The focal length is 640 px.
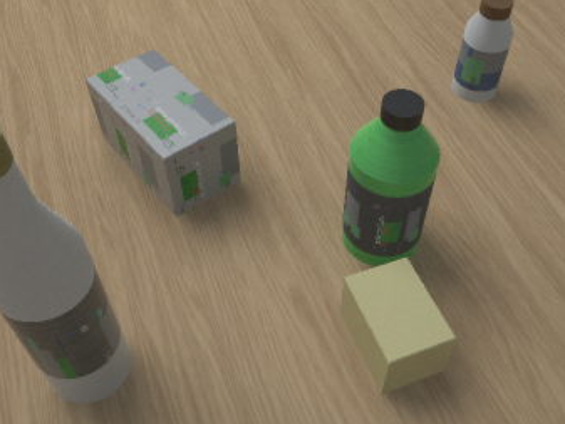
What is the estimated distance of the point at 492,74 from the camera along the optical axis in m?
0.64

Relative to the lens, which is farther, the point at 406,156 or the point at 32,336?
the point at 406,156

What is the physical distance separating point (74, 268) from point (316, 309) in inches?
8.18

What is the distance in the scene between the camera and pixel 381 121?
1.502ft

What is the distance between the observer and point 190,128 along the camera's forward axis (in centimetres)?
54.1

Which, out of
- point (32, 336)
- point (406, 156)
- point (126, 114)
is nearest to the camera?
point (32, 336)

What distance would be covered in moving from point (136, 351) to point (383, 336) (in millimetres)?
188

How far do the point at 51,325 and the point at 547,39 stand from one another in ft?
2.06

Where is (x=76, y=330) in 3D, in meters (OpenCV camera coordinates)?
(-0.125, 0.073, 0.397)

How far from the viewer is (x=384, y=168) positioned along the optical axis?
0.46 meters

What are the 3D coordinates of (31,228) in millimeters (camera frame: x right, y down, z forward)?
(-131, 9, 344)

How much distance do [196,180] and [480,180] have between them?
263 millimetres

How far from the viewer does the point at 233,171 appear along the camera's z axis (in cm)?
58.7

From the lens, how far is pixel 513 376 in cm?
47.2

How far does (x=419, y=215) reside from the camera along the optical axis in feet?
1.64

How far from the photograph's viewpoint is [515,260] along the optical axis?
54.0 cm
